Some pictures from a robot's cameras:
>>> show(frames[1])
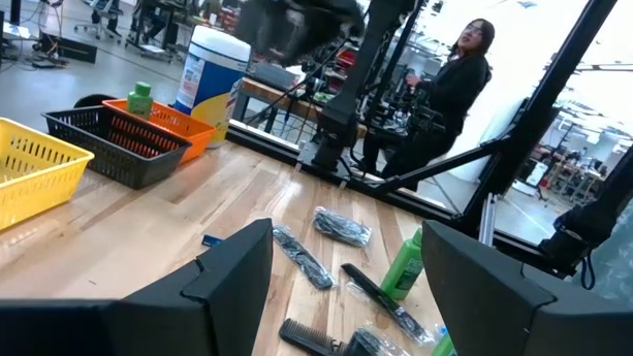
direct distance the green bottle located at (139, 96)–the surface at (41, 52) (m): 3.74
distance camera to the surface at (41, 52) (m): 3.21
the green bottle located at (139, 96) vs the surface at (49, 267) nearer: surface at (49, 267)
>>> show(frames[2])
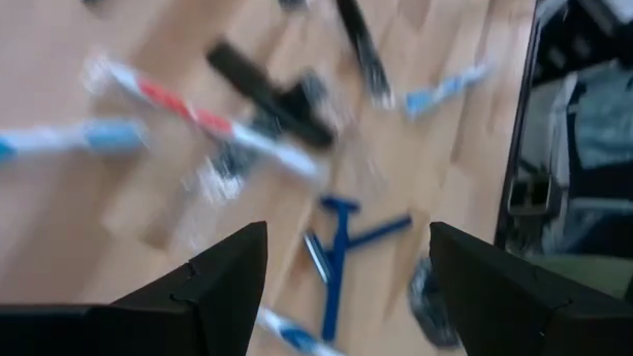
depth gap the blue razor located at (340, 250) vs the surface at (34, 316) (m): 0.24
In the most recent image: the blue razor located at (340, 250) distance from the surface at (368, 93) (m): 0.16
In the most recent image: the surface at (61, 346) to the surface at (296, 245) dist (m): 0.24
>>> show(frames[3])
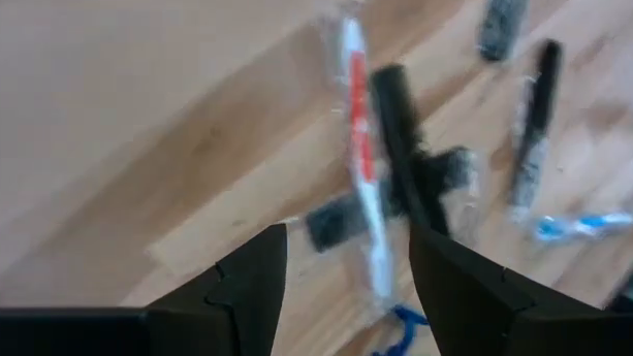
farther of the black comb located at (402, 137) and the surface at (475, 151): surface at (475, 151)
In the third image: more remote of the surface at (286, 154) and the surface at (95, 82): surface at (286, 154)
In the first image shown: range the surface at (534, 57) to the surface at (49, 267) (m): 4.55
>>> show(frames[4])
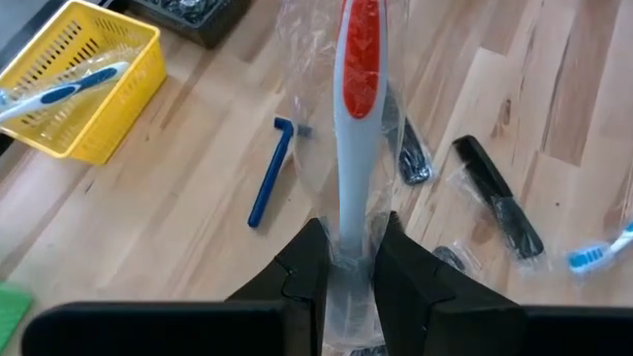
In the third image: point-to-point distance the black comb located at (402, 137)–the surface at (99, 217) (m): 0.16
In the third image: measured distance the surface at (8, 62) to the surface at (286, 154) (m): 0.12
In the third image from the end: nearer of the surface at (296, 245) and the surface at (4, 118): surface at (4, 118)
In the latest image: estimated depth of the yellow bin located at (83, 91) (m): 0.33
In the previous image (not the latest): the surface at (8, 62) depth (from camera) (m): 0.13
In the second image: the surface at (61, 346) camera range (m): 0.04
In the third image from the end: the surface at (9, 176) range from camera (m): 0.19
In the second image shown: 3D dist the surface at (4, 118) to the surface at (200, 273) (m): 0.21
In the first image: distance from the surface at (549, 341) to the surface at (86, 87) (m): 3.67
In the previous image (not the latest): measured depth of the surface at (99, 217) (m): 0.15
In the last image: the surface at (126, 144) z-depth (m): 0.35
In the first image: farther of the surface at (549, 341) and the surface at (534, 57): surface at (534, 57)
